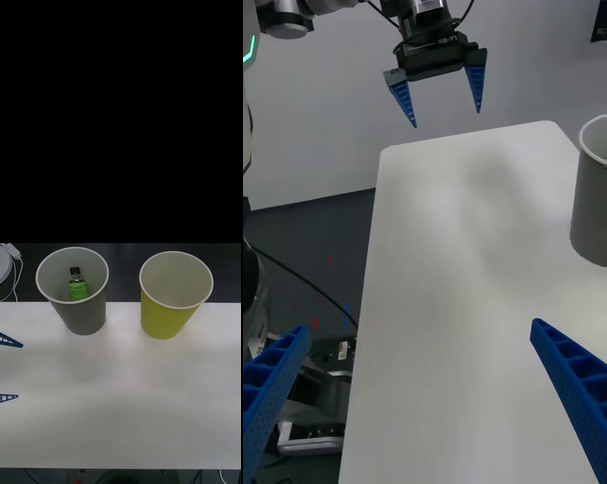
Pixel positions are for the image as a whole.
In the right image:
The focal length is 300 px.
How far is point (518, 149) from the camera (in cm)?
90.4
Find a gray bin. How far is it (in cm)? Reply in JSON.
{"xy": [593, 197], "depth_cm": 49.0}
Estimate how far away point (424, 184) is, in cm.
85.5
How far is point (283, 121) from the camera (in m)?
1.74
